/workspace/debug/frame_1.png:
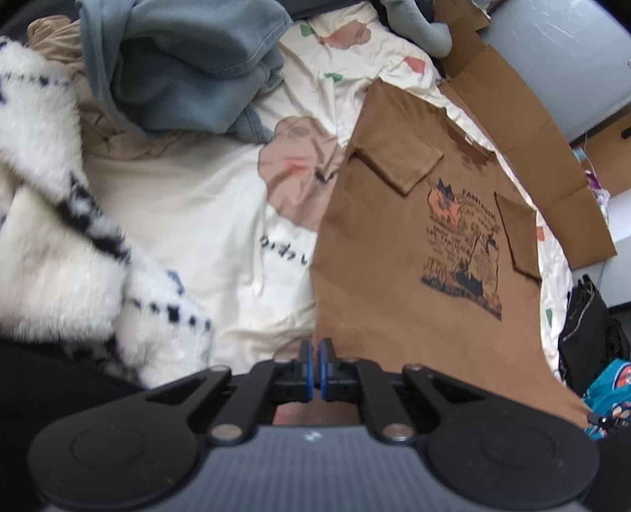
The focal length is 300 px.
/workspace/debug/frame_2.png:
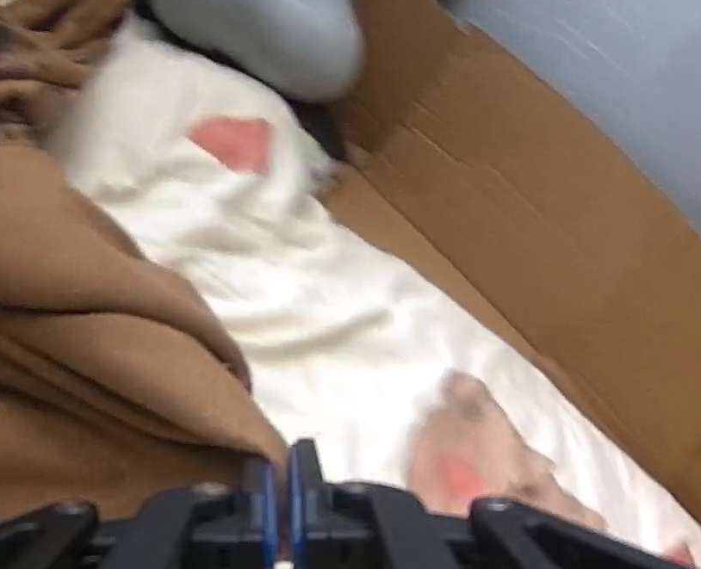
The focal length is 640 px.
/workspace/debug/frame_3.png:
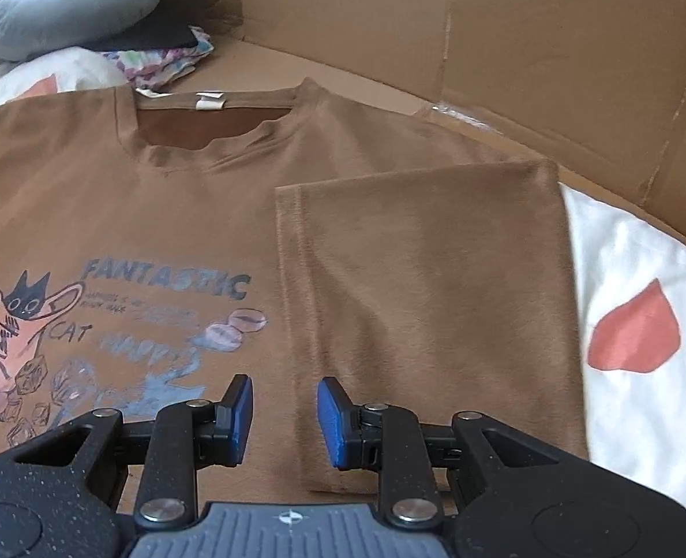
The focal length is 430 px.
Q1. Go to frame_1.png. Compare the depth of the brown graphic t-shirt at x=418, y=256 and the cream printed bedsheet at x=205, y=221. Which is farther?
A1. brown graphic t-shirt

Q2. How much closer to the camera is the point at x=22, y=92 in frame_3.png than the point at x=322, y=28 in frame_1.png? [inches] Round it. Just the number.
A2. 6

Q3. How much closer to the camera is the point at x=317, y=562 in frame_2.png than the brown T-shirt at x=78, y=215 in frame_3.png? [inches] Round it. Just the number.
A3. 7

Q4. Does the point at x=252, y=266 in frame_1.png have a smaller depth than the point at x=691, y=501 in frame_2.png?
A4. Yes

